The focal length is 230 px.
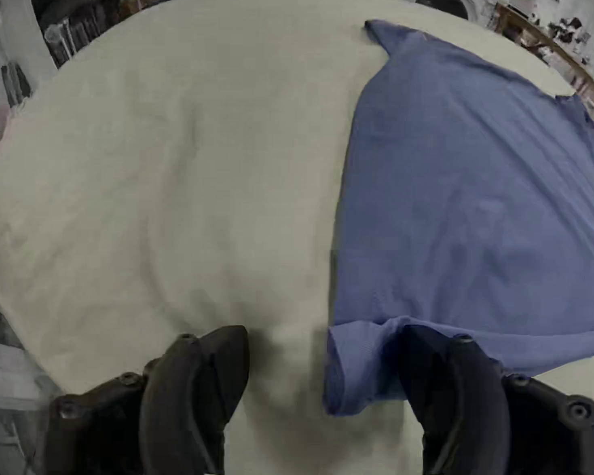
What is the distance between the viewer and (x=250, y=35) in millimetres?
214

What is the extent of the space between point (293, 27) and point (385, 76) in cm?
16.0

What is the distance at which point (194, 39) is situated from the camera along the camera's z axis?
0.219 meters

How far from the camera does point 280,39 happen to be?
0.676ft

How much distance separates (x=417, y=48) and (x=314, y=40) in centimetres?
14.2

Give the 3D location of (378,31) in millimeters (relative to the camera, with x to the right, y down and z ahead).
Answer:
(102, -277, 212)

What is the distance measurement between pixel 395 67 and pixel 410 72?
1.7 centimetres

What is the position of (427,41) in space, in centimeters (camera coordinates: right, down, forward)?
(18.4, -28.8, 21.5)

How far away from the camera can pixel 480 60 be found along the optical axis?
20.4 centimetres

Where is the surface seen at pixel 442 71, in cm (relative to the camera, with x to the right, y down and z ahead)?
(16.8, -19.7, 18.7)

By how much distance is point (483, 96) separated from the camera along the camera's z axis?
0.579ft

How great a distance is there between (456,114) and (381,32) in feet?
0.544

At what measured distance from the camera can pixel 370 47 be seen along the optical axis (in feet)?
0.670

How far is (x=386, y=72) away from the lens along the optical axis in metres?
0.184

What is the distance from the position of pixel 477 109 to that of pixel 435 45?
15.0cm

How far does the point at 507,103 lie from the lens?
177mm

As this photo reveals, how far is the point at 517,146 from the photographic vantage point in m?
0.158
